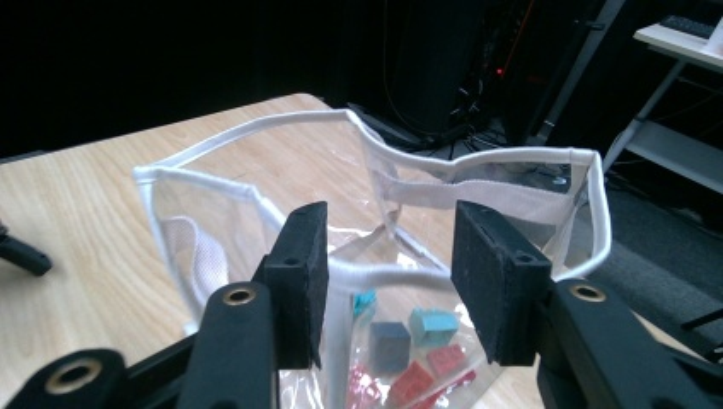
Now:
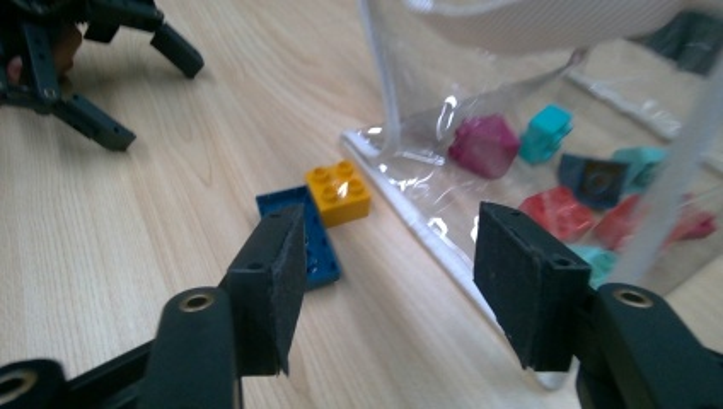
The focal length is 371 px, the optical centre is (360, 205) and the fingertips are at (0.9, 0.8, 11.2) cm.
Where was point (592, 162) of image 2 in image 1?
[385, 338]
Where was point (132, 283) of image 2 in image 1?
out of view
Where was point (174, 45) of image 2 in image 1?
[20, 255]
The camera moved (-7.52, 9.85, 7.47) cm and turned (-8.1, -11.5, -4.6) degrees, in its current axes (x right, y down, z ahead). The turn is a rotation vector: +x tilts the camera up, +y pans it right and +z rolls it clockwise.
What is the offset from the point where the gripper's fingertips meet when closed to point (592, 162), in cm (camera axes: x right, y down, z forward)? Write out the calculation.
Same point in image 1: (385, 338)
Lens distortion: small
With the camera's turn undone = (385, 338) rotated by (8.1, 11.5, 4.6) degrees = (451, 289)
Disparity in x = 451 − 592 = -141 px
Pixels from centre = 451 − 360 = 91 px
Depth = (focal length × move right − pixels from centre × move ahead) ÷ disparity = (371 × (-7.52) − 91 × 7.47) ÷ (-141) = (-2789.92 − 679.77) ÷ (-141) = -3469.69 ÷ (-141) = 24.6 cm
Right of the camera = (x − centre x) × depth ÷ focal length = (592 − 360) × 24.6 ÷ 371 = 15.4 cm
Down from the camera = (y − centre y) × depth ÷ focal length = (162 − 205) × 24.6 ÷ 371 = -2.9 cm
From the fingertips = (right, down, depth) − fingertips = (15.4, -2.9, 24.6) − (0.9, 0.8, 11.2) = (14.5, -3.7, 13.4) cm
Is that point where the fingertips would close? no
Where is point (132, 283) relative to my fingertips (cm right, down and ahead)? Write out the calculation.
Same point in image 1: out of view, so can't triangulate
Estimated depth ≈ 19.3 cm
Right of the camera = (x − centre x) × depth ÷ focal length = (132 − 360) × 19.3 ÷ 371 = -11.9 cm
Down from the camera = (y − centre y) × depth ÷ focal length = (283 − 205) × 19.3 ÷ 371 = 4.1 cm
From the fingertips = (right, down, depth) − fingertips = (-11.9, 4.1, 19.3) − (0.9, 0.8, 11.2) = (-12.8, 3.3, 8.1) cm
Is that point where the fingertips would close? no
